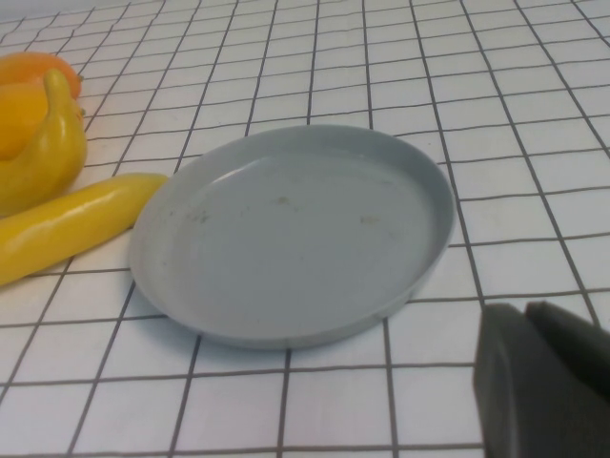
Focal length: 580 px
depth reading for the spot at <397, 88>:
49 centimetres
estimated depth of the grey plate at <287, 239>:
35 centimetres
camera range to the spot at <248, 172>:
41 centimetres
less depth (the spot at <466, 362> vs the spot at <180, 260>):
the spot at <466, 362>
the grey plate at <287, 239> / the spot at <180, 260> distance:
7 centimetres
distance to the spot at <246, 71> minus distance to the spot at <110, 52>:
-10 centimetres
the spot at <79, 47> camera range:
69 centimetres
